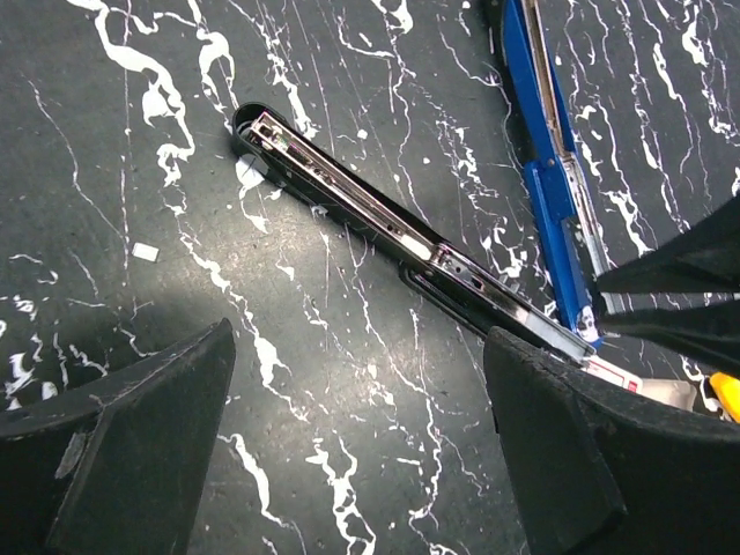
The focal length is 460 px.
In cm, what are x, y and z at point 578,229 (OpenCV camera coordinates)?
(15.7, -3.7, 32.7)

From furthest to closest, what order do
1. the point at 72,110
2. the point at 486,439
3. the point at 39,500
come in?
the point at 486,439 > the point at 72,110 > the point at 39,500

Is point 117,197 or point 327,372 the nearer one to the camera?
point 117,197

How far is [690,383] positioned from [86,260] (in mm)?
482

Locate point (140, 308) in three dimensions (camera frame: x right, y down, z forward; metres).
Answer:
(-0.120, 0.015, 0.244)

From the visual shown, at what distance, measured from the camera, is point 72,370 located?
23.1 centimetres

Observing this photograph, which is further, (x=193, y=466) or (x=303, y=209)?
(x=303, y=209)

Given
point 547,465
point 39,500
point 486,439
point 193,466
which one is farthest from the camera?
point 486,439

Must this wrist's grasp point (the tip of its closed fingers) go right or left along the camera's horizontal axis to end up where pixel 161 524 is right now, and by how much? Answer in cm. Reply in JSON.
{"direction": "left", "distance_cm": 4.2}

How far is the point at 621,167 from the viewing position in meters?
0.383

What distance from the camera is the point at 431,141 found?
31.6 centimetres

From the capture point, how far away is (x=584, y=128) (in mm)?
369

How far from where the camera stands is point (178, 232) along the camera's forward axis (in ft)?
0.831

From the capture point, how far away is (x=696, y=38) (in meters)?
0.427

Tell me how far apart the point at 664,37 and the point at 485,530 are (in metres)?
0.452

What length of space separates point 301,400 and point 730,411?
40.1 cm

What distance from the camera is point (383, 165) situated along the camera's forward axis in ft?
0.988

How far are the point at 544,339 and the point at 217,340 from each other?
0.240m

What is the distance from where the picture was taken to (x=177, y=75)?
257 mm

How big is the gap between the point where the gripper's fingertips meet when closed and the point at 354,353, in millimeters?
142

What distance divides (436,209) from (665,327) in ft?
0.503

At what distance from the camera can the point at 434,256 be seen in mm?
282

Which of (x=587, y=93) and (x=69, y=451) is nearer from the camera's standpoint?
(x=69, y=451)

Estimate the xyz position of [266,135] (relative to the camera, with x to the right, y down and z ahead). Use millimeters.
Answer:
(-52, -79, 247)

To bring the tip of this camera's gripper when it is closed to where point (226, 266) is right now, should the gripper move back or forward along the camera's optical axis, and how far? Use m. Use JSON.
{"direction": "forward", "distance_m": 0.113}

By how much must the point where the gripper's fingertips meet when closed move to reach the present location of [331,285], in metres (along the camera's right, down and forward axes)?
(-0.017, -0.016, 0.135)

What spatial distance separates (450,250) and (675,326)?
4.91 inches
